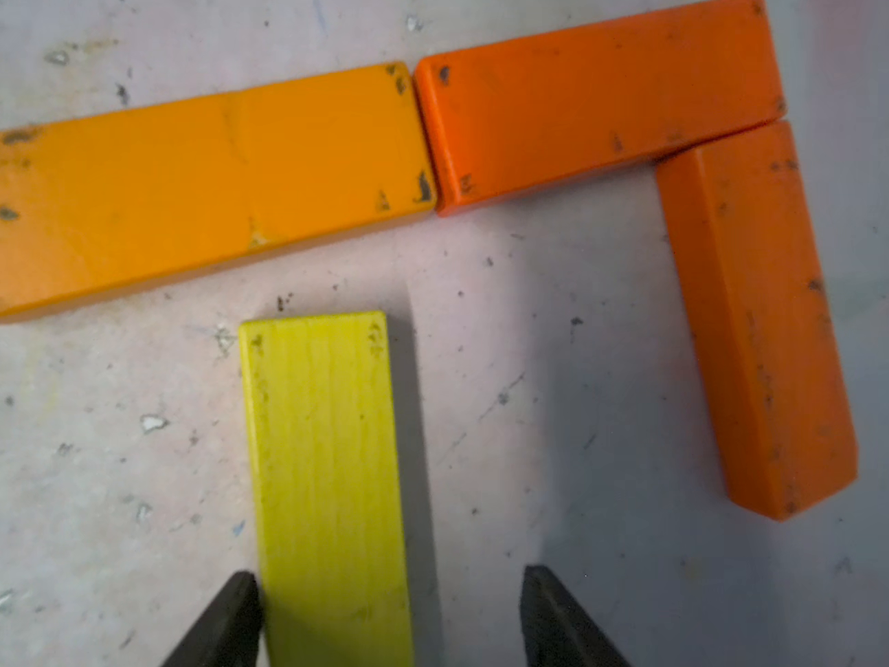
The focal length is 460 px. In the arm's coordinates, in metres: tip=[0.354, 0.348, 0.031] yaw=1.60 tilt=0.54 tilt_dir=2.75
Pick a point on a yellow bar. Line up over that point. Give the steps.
Yellow bar: pixel (326, 467)
Going straight down, the gripper lands at: (381, 588)
Offset right in the picture ~ -0.012 m
Offset up in the picture ~ 0.024 m
Picture right, in the arm's axes = (cos(yaw), sin(yaw)) = (cos(1.60), sin(1.60)) = (-0.029, 1.000)
Picture up, in the arm's axes = (-sin(yaw), cos(yaw)) = (-1.000, -0.029)
Move = offset right * picture right + offset up * picture up = -0.012 * (-0.029, 1.000) + 0.024 * (-1.000, -0.029) = (-0.024, -0.013) m
New position = tip + move = (0.354, 0.348) + (-0.024, -0.013) = (0.330, 0.335) m
Distance to move = sqrt((-0.024)**2 + (-0.013)**2) = 0.027 m
Lined up to begin with (within 0.02 m)? 0.027 >= 0.02, so no
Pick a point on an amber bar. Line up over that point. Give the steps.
Amber bar: pixel (169, 196)
Going straight down, the gripper lands at: (381, 588)
Offset right in the picture ~ -0.042 m
Offset up in the picture ~ 0.071 m
Picture right, in the arm's axes = (cos(yaw), sin(yaw)) = (cos(1.60), sin(1.60)) = (-0.029, 1.000)
Picture up, in the arm's axes = (-sin(yaw), cos(yaw)) = (-1.000, -0.029)
Move = offset right * picture right + offset up * picture up = -0.042 * (-0.029, 1.000) + 0.071 * (-1.000, -0.029) = (-0.070, -0.044) m
New position = tip + move = (0.354, 0.348) + (-0.070, -0.044) = (0.284, 0.304) m
Distance to move = sqrt((-0.070)**2 + (-0.044)**2) = 0.083 m
Lined up to begin with (within 0.02 m)? 0.083 >= 0.02, so no
